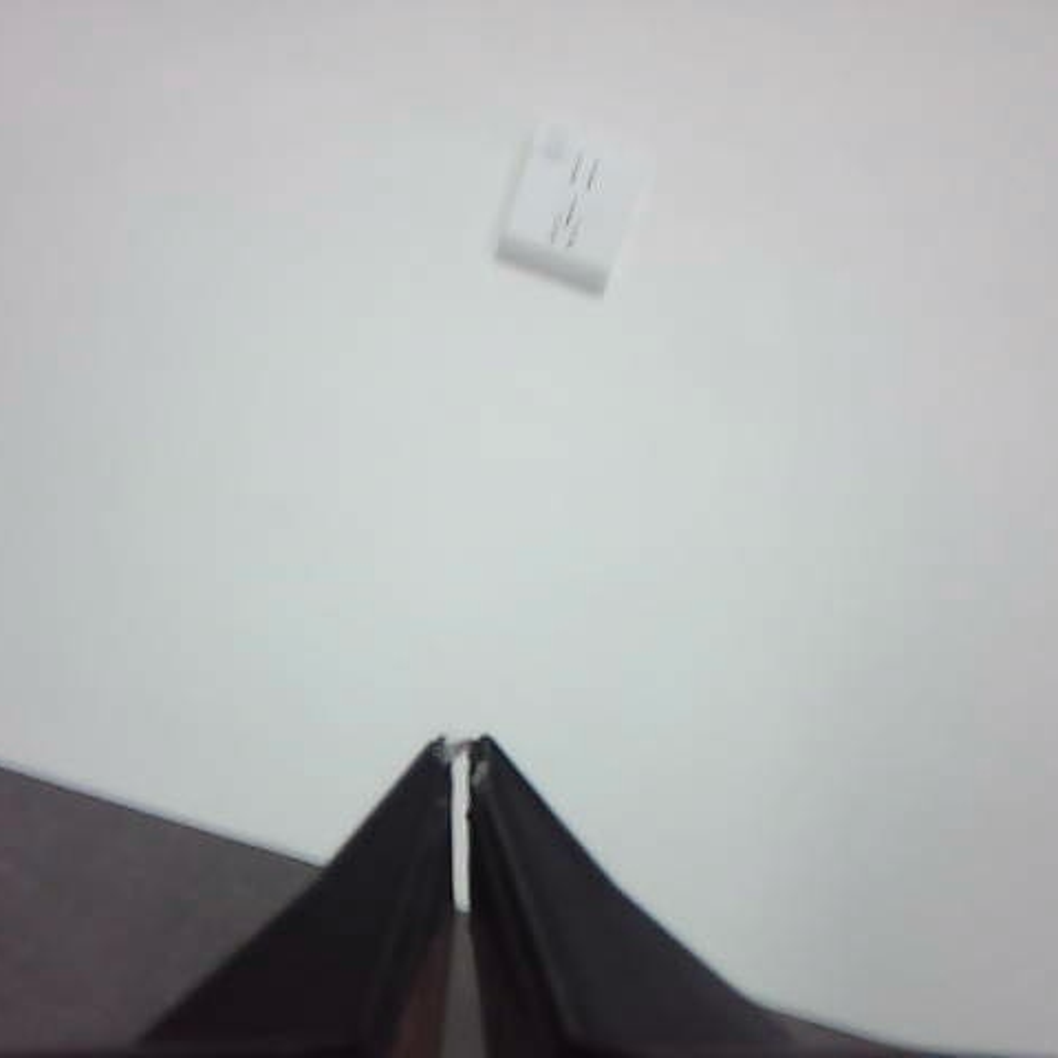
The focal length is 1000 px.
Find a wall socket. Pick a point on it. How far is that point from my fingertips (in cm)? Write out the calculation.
Where the fingertips would meet: at (470, 770), depth ≈ 12.3 cm
Wall socket: at (576, 203), depth ≈ 71.7 cm
Ahead = object depth - fingertip depth = 71.7 - 12.3 = 59.4 cm
Right of the fingertips ≈ 8.1 cm
Down from the fingertips ≈ -26.3 cm
Straight-line distance = √(ahead² + right² + down²) = √(59.4² + 8.1² + (-26.3)²) = 65.5 cm
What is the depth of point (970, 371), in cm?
74.6
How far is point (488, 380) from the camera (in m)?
0.735
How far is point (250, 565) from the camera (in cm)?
73.7
